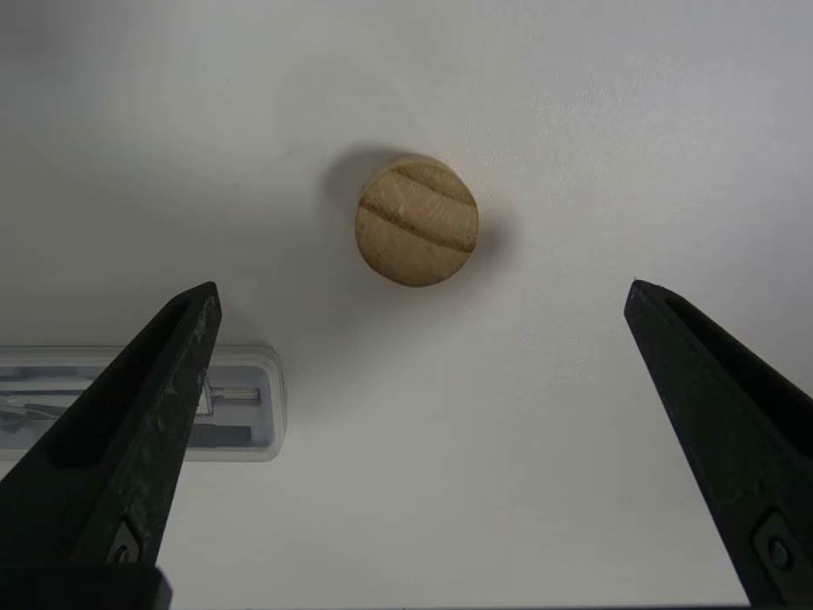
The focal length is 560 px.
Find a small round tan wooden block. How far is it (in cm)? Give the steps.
Pixel: (418, 225)
Endpoints: (371, 178), (460, 267)
Apparent size = √((460 − 371)² + (267 − 178)²) = 126 px
Actual size ≈ 3.3 cm
Distance = focal length × actual size ÷ apparent size = 560 × 3.3 ÷ 126 = 14.7 cm
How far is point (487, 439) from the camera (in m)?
0.19
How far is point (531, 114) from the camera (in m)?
0.15
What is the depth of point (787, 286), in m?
0.17
